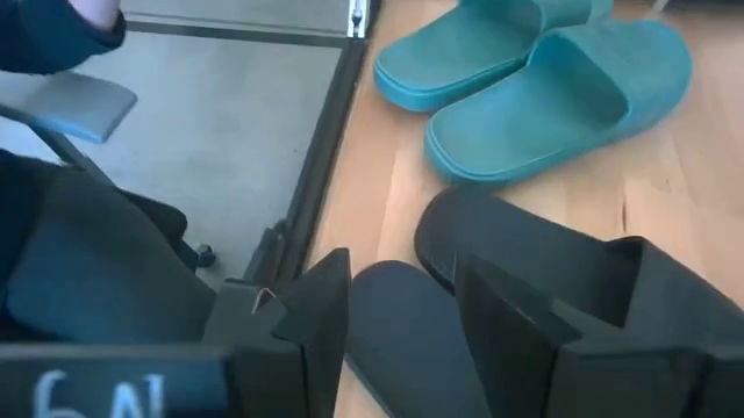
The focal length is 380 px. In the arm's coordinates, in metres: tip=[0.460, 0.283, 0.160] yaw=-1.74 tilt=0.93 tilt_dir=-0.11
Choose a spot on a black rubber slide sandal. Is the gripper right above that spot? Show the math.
Black rubber slide sandal: at (409, 359)
Where the gripper would land: (406, 361)
Error right in the picture ≈ 0.002 m
Error up in the picture ≈ 0.001 m
Picture right, in the arm's axes = (cos(yaw), sin(yaw)) = (cos(-1.74), sin(-1.74)) = (-0.168, -0.986)
Picture up, in the arm's axes = (-sin(yaw), cos(yaw)) = (0.986, -0.168)
Move = error right · picture right + error up · picture up = 0.002 · (-0.168, -0.986) + 0.001 · (0.986, -0.168) = (0.001, -0.002) m
Target = tip + move = (0.460, 0.283) + (0.001, -0.002) = (0.461, 0.281) m
Distance to move = √(0.001² + (-0.002)²) = 0.002 m
Lined up (within 0.02 m)? 0.002 < 0.02, so yes
